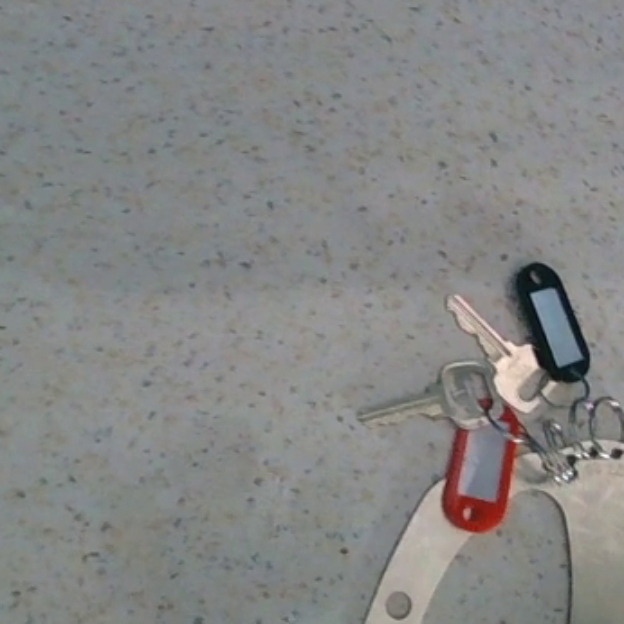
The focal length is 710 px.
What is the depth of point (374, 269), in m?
0.272
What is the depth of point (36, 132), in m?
0.267
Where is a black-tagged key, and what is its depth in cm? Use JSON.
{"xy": [561, 352], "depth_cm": 27.0}
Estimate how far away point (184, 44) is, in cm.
28.5
